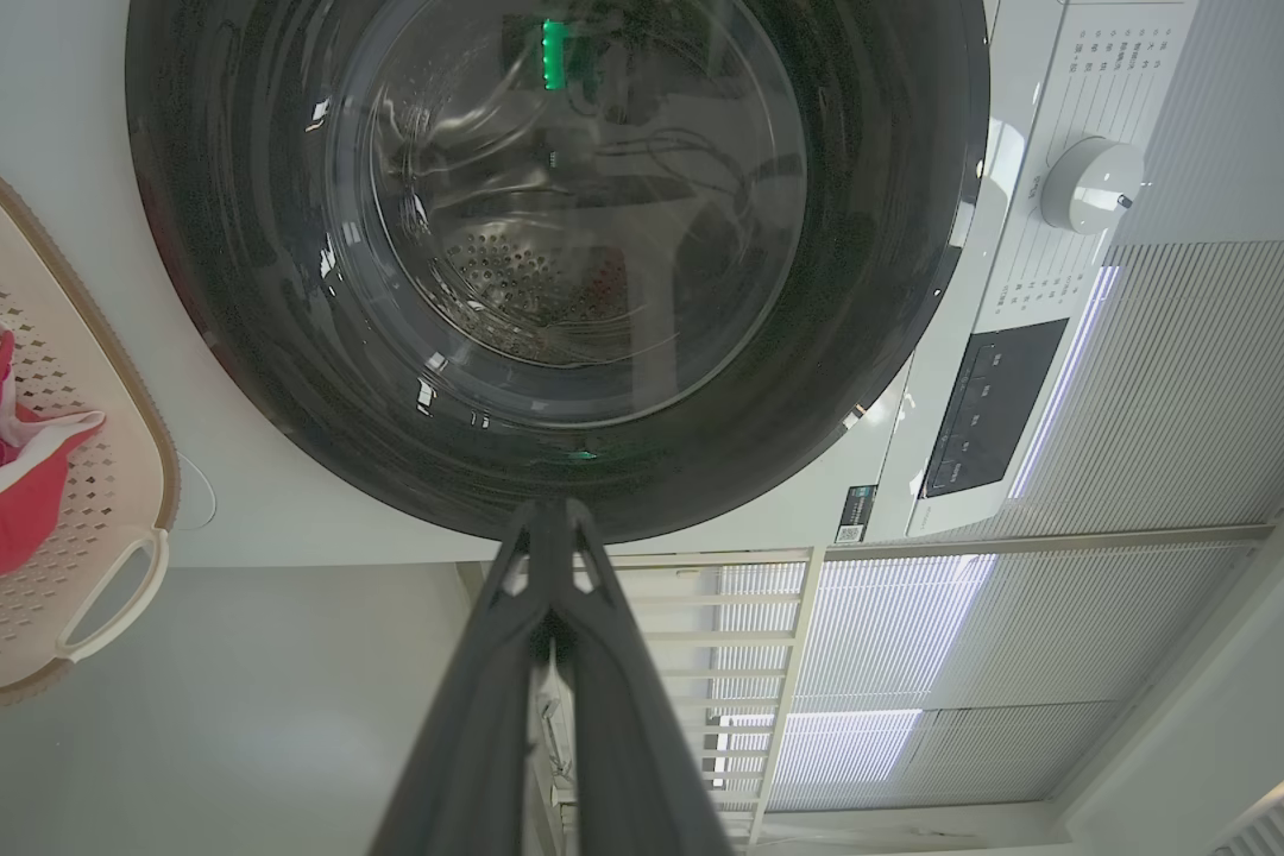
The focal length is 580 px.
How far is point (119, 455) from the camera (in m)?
0.45
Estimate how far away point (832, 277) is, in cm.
36.4
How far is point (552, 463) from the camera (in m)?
0.48
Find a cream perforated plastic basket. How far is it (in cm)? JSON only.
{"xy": [0, 277], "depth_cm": 35.5}
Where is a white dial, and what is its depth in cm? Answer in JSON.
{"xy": [1094, 180], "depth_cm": 34.1}
